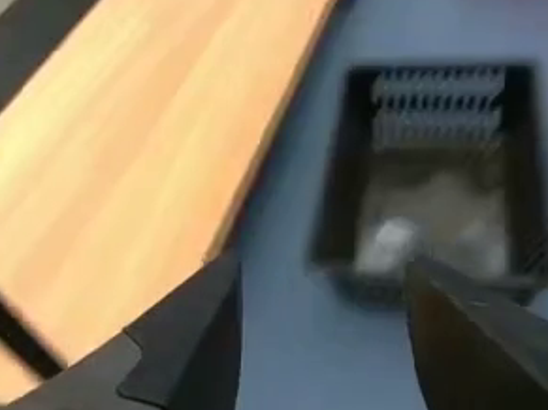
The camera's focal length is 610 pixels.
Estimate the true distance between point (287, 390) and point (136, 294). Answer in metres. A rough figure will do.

Roughly 0.09 m in a straight line.

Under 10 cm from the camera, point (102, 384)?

yep

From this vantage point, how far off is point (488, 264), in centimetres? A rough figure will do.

That's 33 cm.

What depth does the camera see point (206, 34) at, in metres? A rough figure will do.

The camera is 0.45 m from point (206, 34).

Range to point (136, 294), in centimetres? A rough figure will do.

Maybe 30 cm.

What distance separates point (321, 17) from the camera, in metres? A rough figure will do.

About 0.44 m.

